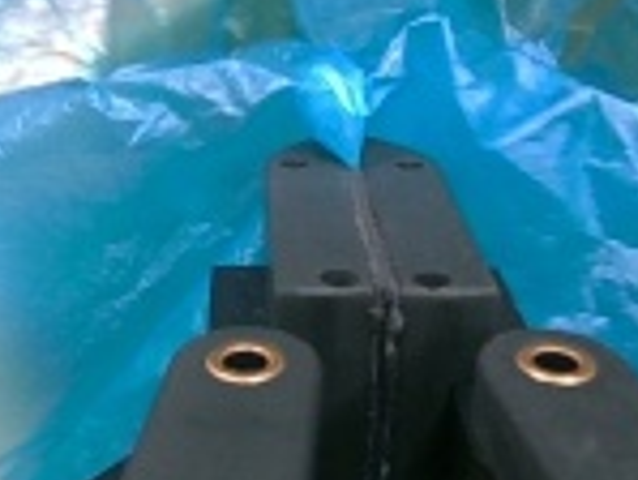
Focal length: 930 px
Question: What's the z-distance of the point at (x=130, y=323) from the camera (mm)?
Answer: 148 mm

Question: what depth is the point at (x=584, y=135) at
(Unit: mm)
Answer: 126 mm

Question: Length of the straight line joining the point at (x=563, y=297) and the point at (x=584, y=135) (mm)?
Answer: 22 mm

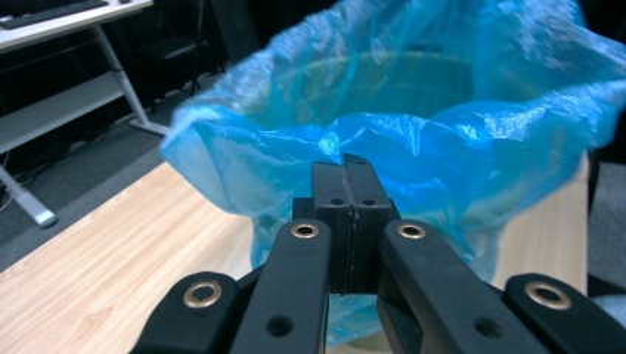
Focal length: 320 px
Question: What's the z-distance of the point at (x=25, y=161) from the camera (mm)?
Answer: 1769 mm

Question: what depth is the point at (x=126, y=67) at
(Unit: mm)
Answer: 2043 mm

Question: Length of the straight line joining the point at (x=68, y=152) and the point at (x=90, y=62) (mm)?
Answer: 560 mm

